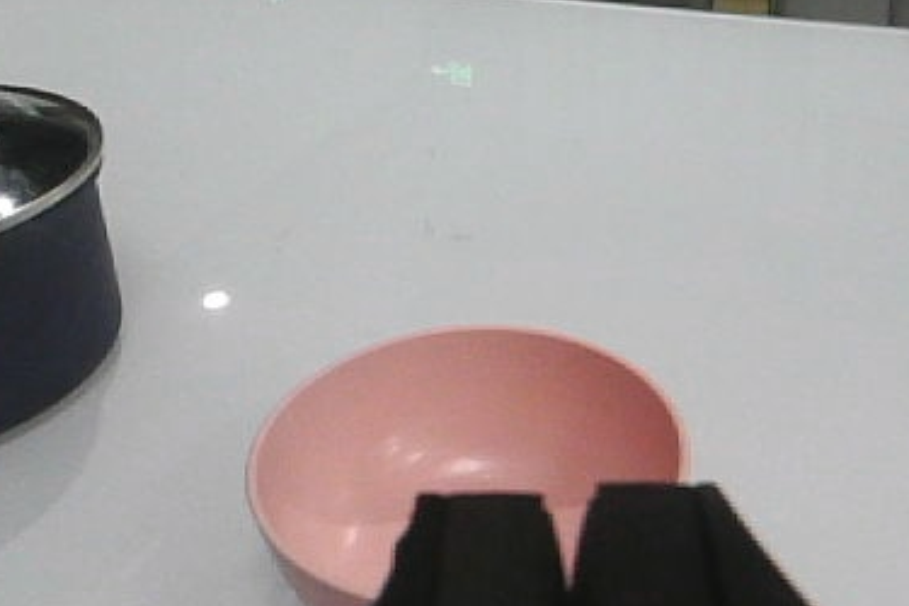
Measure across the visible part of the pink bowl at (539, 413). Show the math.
Physical span ≈ 13.2 cm
Edge pixels: (259, 523), (659, 397)
Span in pixels = sqrt((659 - 259)^2 + (523 - 397)^2) = 419 px
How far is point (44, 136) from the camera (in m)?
0.502
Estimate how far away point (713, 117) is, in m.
0.741
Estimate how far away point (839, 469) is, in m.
0.448
